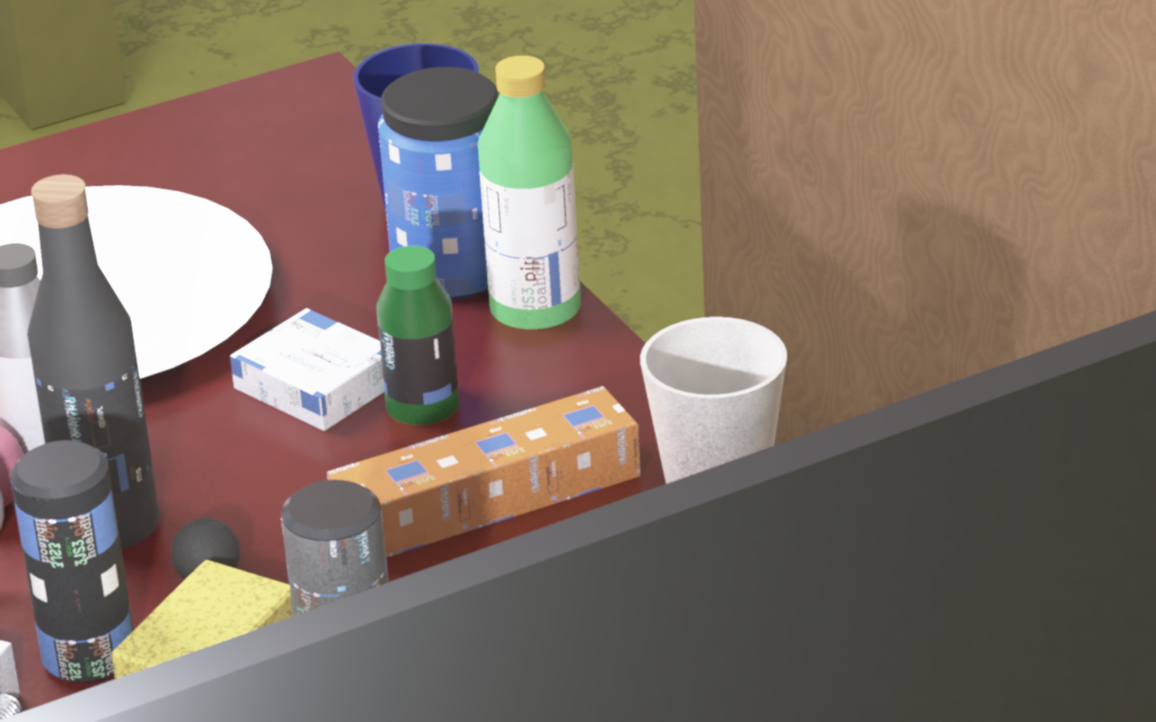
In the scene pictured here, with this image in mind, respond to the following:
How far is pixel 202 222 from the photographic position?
2.310m

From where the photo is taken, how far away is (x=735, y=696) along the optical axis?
4.849ft

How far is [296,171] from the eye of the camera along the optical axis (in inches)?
93.99

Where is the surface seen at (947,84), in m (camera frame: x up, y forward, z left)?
(0.190, 2.366, -0.254)

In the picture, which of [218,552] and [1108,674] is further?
[218,552]

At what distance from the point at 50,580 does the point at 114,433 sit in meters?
0.132

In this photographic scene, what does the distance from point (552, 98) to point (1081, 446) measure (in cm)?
227.5

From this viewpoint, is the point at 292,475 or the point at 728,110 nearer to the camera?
the point at 292,475

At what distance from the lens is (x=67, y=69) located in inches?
146.57

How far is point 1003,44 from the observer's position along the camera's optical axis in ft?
7.491

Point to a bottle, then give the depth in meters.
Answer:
(416, 339), 2.085 meters

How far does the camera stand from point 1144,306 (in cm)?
222.4

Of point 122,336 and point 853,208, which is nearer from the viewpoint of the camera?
point 122,336

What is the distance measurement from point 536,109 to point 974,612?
696mm

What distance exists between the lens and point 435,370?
2.101 meters

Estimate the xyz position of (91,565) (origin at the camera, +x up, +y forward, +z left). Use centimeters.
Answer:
(-11.2, 187.7, 26.6)

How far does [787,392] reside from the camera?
9.004 feet

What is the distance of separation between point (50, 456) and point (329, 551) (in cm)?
17.7
